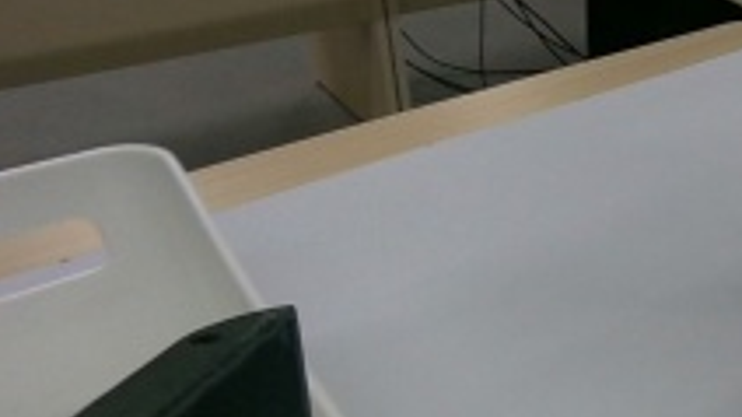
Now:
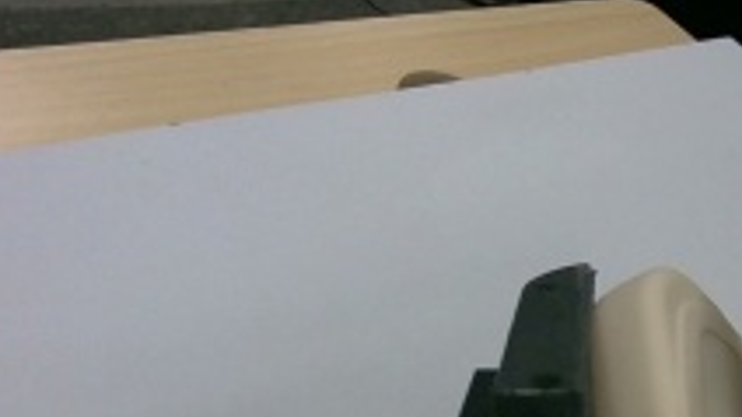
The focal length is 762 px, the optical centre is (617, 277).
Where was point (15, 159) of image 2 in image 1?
[340, 178]
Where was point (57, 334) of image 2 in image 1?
[395, 259]
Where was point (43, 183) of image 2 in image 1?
[360, 187]
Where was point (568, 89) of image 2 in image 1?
[703, 78]
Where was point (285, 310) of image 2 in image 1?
[534, 229]
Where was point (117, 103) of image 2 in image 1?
[385, 151]
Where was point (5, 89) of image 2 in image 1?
[316, 156]
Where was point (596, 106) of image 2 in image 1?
[728, 84]
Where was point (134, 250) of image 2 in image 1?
[427, 212]
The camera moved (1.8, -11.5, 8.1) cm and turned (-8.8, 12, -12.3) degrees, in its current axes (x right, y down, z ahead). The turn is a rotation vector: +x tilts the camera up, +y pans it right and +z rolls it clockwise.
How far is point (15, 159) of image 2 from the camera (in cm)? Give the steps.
In image 1: (340, 178)
Lens distortion: too large to triangulate
Estimated depth: about 30.0 cm
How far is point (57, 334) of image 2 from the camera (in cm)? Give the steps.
In image 1: (395, 259)
Lens distortion: small
Without the rotation = (395, 259) rotated by (8.8, -12, 12.3) degrees = (225, 63)
Disparity in y = 63 - 334 = -271 px
Pixels from centre = 63 - 277 = -214 px
Depth = (focal length * move down - pixels from centre * move ahead) / disparity = (762 * (-11.5) - (-214) * 8.1) / (-271) = (-8763 - (-1733.4)) / (-271) = -7029.6 / (-271) = 25.9 cm
